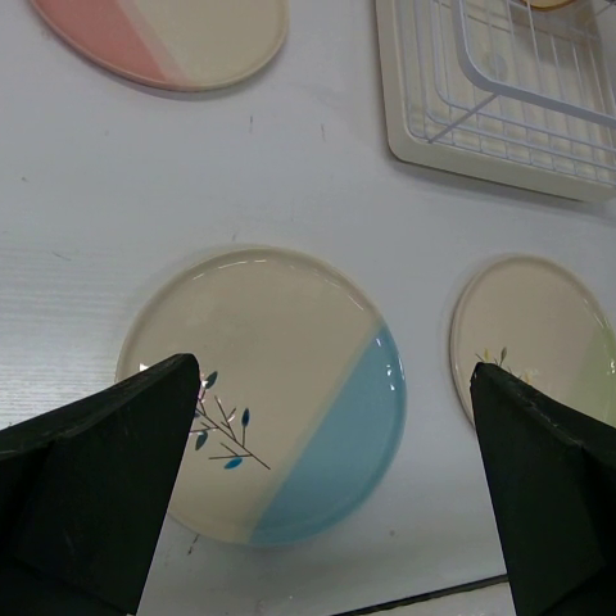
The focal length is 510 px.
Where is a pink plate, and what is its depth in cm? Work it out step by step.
Location: (161, 39)
Endpoints: (71, 46), (281, 46)
Size in the image = 281 - 71 = 210 px
Actual size ≈ 16.1 cm
Distance from the camera = focal length × actual size / size in the image = 510 × 16.1 / 210 = 39.1 cm
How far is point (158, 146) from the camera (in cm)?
36.9
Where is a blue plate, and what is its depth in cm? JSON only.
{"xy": [276, 385], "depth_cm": 35.9}
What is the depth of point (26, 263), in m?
0.314
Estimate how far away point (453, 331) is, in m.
0.437
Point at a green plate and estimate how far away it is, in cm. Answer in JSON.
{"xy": [539, 334], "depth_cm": 47.9}
